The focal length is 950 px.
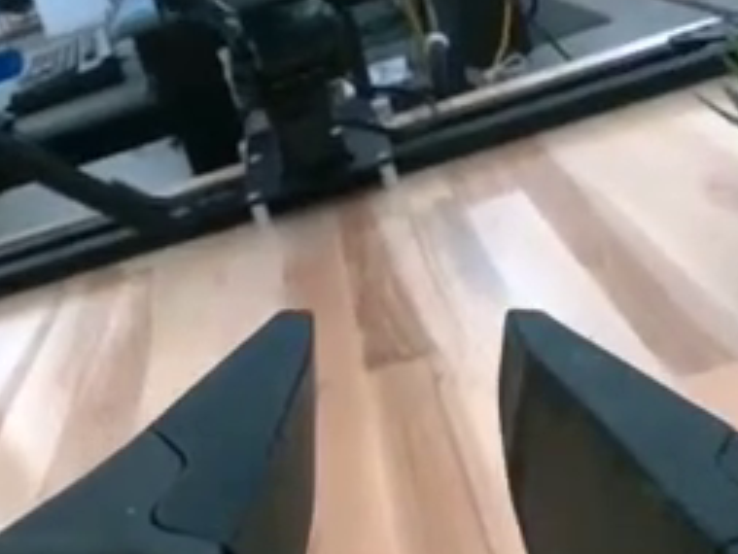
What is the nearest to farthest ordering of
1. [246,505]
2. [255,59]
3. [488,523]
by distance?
[246,505], [488,523], [255,59]

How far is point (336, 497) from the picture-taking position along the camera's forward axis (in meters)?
0.420

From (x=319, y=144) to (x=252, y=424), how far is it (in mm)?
697

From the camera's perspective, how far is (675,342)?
0.455 m

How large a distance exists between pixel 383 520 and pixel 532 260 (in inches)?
8.78

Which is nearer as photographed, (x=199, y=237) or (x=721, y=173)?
(x=721, y=173)

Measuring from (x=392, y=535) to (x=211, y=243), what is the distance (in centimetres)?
41.4

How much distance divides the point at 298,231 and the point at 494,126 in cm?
18.7

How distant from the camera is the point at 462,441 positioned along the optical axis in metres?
0.433

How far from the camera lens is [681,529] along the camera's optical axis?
0.066 metres

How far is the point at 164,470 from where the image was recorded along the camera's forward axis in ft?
0.225

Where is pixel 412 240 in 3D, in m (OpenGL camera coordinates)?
(0.029, 0.026, -0.646)

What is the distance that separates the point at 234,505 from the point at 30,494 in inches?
18.52

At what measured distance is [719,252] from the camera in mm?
519

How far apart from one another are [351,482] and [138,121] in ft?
2.573

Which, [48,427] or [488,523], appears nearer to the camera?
[488,523]

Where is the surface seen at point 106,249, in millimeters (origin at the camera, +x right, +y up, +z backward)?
(-221, 24, -785)

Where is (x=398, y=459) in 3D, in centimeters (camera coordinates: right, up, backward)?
(1.2, -8.0, -43.2)

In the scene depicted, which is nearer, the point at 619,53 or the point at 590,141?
the point at 590,141

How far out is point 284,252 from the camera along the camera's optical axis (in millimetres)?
695

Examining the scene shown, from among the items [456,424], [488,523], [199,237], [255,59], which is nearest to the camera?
[488,523]

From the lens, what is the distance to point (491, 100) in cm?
82.3

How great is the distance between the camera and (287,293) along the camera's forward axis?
0.629 metres
